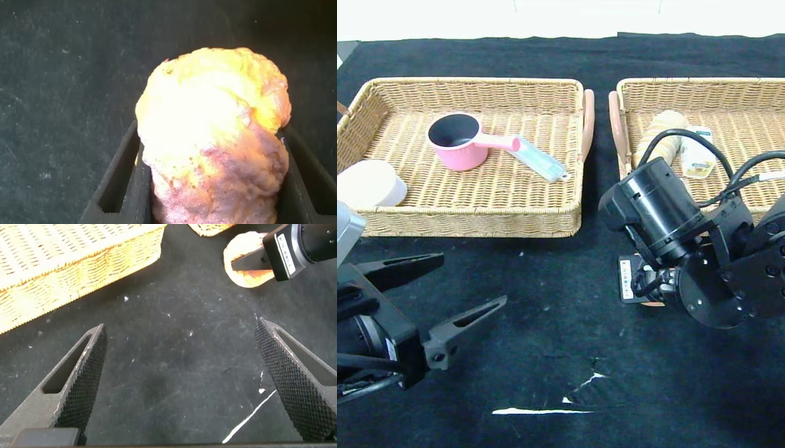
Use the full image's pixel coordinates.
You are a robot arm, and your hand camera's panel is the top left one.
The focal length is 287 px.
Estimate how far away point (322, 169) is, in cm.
9.0
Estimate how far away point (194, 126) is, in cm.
8.2
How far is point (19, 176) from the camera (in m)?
0.126
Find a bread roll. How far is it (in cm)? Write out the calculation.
Location: (213, 152)
Endpoints: (144, 162), (282, 143)
Size in the image = √((282 − 144)² + (162 − 143)²) = 139 px
True size ≈ 4.3 cm
Distance from the camera = focal length × true size / size in the image = 287 × 4.3 / 139 = 8.9 cm
